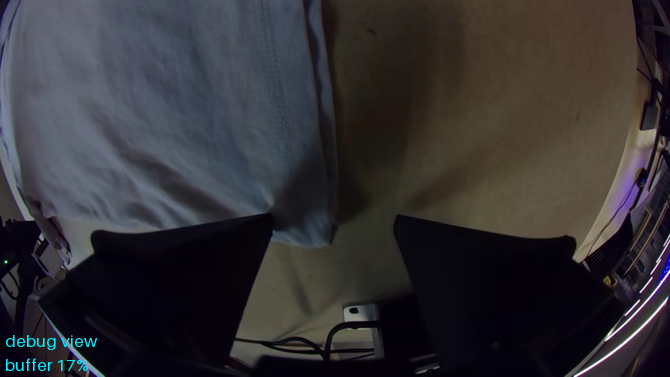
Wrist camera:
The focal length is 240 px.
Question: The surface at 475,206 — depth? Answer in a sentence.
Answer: The surface at 475,206 sits about 4.7 inches away.

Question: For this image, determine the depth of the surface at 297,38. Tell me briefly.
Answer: Looks like 3.1 inches.

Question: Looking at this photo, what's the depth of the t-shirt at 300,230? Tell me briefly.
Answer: Somewhere near 4.6 inches.

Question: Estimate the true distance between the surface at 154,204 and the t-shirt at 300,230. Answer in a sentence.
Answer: It's about 3.6 inches.

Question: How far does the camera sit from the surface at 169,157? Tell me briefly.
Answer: 3.9 inches from the camera.

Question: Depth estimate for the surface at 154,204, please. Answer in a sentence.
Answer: The camera is 4.4 inches from the surface at 154,204.

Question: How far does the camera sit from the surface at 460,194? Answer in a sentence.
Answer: It's about 4.5 inches away.

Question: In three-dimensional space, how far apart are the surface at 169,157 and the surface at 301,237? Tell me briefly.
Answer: About 3.1 inches apart.

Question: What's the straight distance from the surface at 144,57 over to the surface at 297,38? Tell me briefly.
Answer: 2.9 inches or so.

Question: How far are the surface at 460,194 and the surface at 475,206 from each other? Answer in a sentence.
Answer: My estimate is 0.7 inches.

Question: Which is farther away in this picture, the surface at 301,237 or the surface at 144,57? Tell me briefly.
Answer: Farther: the surface at 301,237

